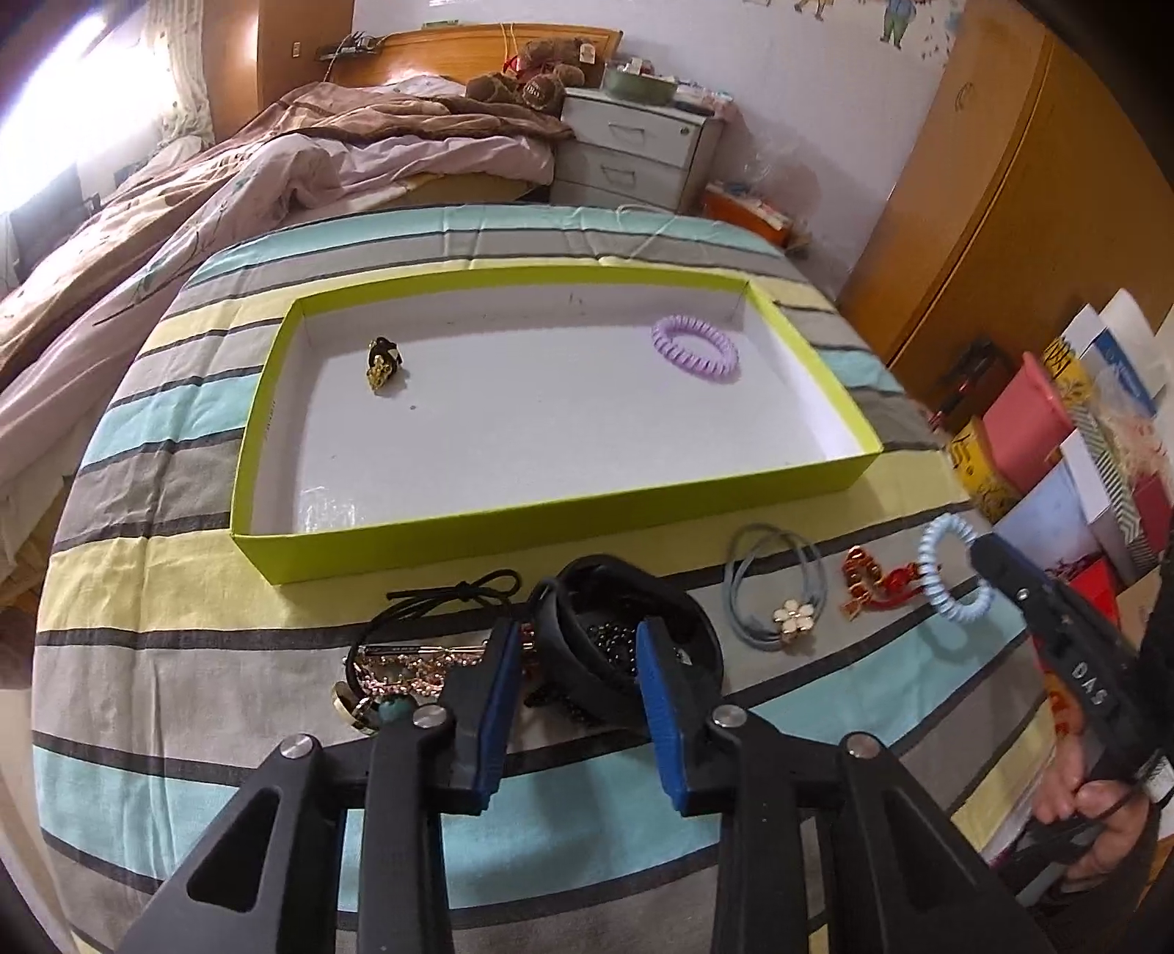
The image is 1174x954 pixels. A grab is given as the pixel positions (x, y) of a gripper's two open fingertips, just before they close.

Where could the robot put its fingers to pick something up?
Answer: [[369, 404], [395, 340]]

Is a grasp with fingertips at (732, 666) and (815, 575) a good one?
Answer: Yes

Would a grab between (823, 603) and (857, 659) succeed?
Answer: No

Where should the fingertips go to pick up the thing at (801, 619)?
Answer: [[759, 589], [810, 658]]

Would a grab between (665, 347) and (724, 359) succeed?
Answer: No

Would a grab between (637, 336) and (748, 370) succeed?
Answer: Yes

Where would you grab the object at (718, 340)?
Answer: [[635, 324], [751, 375]]

